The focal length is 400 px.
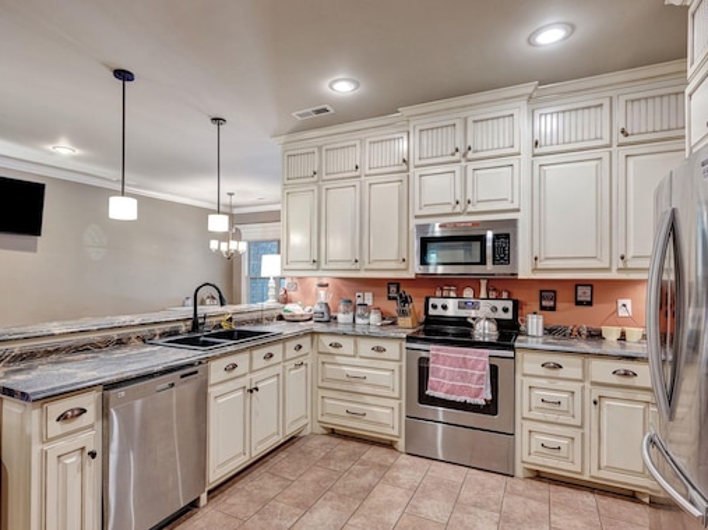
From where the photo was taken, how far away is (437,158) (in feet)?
10.8

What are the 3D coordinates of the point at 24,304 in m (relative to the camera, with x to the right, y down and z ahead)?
(-3.91, 0.47, 4.45)

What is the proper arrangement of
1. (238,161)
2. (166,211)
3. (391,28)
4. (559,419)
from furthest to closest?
(166,211)
(238,161)
(559,419)
(391,28)

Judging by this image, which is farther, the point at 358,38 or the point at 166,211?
the point at 166,211

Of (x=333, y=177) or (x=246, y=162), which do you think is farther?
(x=246, y=162)

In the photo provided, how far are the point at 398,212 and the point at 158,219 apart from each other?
179 inches

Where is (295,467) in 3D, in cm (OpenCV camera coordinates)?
(-42, 144, 276)

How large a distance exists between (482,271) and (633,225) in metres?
0.98

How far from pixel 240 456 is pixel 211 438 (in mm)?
349

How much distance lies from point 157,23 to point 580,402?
3.31 meters

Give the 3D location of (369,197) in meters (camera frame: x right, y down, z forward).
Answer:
(0.13, -0.60, 3.57)

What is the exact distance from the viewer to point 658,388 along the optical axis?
142 cm

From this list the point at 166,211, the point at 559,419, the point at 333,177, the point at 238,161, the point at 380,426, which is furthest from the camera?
the point at 166,211

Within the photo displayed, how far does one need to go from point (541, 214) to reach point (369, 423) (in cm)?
206

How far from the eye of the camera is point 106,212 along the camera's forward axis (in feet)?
17.8

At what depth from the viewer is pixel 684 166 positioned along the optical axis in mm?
1380

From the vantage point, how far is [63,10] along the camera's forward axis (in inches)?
76.1

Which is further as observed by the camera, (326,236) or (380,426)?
(326,236)

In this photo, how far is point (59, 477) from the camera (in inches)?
59.4

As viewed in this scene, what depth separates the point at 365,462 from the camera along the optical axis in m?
2.90

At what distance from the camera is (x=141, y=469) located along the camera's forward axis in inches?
73.1

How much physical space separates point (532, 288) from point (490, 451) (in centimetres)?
131

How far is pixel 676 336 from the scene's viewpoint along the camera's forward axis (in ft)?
4.42
